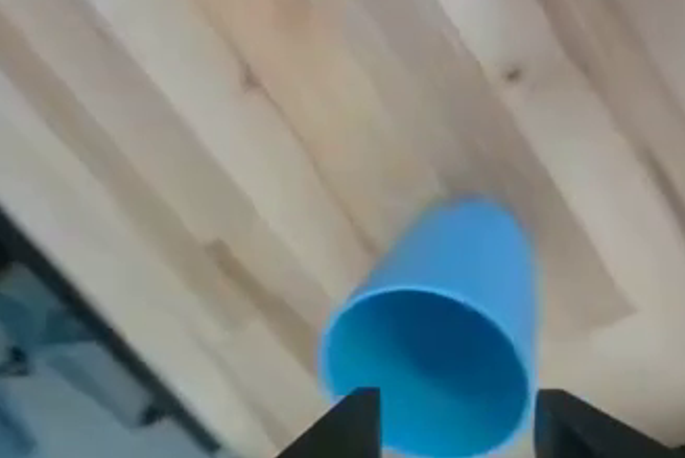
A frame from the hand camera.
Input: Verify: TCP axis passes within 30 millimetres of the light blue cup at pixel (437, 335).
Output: no
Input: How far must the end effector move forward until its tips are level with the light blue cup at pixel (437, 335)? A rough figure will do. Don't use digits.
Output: one hundred eighty-four millimetres
